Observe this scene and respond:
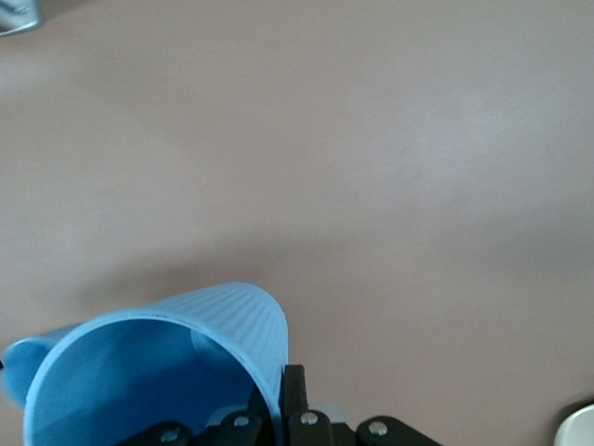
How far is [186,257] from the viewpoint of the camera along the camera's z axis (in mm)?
512

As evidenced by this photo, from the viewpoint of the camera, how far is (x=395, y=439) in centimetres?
10.3

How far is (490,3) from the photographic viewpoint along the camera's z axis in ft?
1.432

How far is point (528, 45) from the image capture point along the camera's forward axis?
0.436 m

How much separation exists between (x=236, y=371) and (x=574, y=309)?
415 mm

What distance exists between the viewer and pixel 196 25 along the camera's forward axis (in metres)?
0.482

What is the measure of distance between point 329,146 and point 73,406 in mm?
376

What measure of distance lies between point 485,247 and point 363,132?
0.190 metres

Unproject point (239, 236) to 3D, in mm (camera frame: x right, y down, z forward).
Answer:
(-69, 17, 500)

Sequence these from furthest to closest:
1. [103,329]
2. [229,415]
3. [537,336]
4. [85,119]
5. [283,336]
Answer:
[85,119], [537,336], [283,336], [103,329], [229,415]

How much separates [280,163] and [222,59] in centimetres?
13.6

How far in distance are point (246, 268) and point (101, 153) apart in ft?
0.752

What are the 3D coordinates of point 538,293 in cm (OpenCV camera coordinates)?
(27.5, 8.1, 45.3)

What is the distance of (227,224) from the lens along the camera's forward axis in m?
0.501

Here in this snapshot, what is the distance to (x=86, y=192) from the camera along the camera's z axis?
0.522 meters

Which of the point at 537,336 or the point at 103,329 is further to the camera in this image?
the point at 537,336

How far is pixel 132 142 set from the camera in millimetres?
506

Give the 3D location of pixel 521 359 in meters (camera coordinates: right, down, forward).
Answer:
(0.262, 0.160, 0.462)

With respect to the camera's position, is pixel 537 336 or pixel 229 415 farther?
pixel 537 336

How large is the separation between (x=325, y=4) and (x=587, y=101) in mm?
303

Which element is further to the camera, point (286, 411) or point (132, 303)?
point (132, 303)

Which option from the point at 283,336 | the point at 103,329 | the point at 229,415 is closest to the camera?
the point at 229,415

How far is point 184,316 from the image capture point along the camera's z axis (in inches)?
5.35
